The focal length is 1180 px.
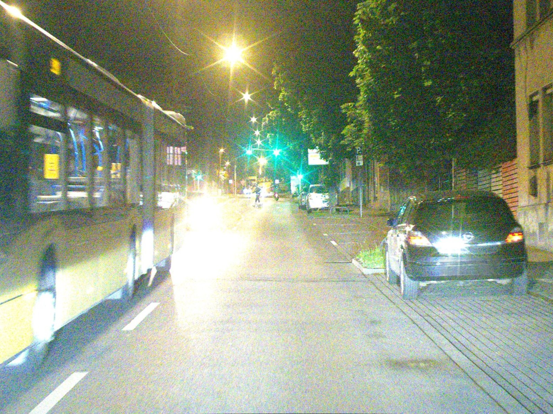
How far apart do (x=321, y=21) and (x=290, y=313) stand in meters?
40.6

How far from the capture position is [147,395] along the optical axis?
8.77m

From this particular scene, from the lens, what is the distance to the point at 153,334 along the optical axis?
12663 mm

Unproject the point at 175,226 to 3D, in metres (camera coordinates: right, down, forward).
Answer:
(-1.72, 0.34, 20.10)

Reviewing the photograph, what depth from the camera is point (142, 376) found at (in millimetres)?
9844

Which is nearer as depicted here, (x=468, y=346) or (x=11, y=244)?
(x=11, y=244)

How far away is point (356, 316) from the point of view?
14.3 meters

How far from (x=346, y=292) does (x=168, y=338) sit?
5.96m

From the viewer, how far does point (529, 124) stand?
1087 inches

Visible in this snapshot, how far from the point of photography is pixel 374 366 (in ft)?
34.3

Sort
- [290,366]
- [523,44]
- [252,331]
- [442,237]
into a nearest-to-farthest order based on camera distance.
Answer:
[290,366]
[252,331]
[442,237]
[523,44]

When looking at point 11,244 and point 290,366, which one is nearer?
point 11,244

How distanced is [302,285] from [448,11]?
6192 millimetres

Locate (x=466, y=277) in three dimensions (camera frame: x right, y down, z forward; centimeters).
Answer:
(248, 91, 1545)

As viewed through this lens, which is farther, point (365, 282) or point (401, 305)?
point (365, 282)

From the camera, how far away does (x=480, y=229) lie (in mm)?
15610

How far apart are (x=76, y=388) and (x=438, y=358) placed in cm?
348

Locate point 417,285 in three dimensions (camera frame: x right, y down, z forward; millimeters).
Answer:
(1891, 1044, 15893)

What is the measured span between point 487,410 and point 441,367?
1.94m

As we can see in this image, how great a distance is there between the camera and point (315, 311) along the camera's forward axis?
49.6 ft

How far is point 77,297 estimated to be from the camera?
10861mm

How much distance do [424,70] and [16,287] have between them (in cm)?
1447

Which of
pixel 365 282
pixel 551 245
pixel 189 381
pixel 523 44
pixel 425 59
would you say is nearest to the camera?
pixel 189 381
